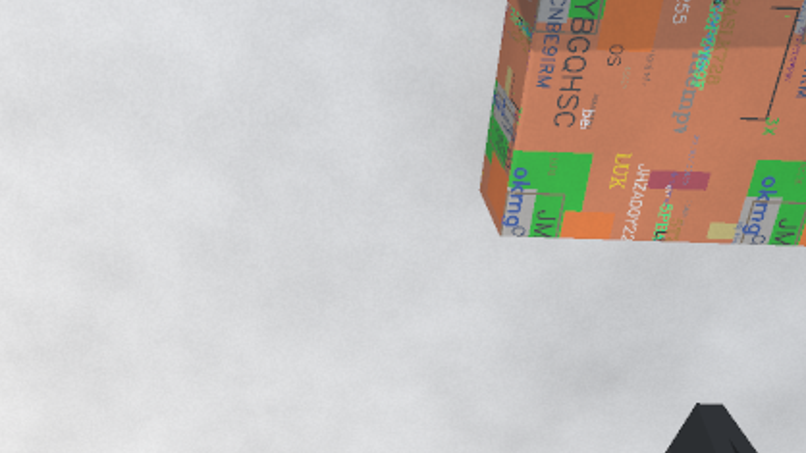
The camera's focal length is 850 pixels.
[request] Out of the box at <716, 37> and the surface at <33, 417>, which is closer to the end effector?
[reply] the box
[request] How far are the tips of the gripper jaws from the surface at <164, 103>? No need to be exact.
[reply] 4 inches
